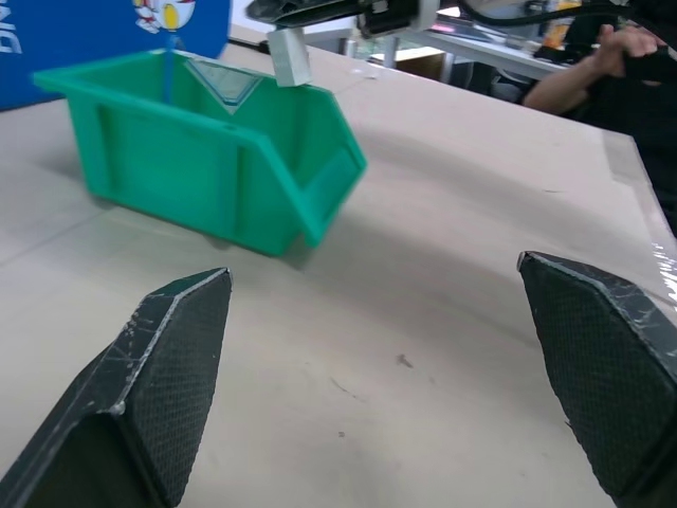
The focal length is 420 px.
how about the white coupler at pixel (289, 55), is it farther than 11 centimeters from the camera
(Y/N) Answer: Y
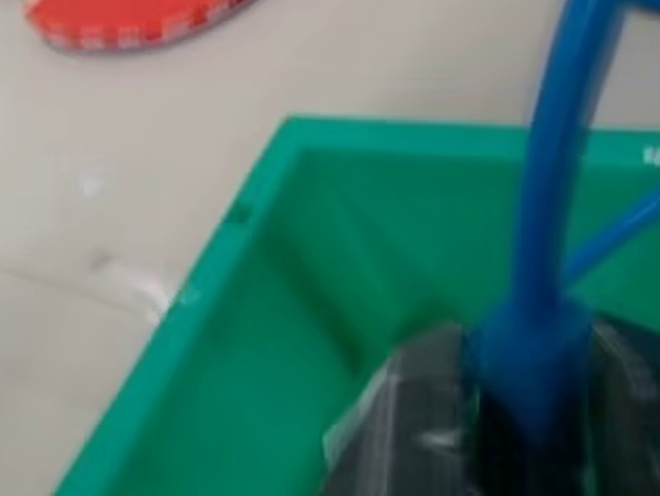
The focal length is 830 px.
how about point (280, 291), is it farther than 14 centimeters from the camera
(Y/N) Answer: Y
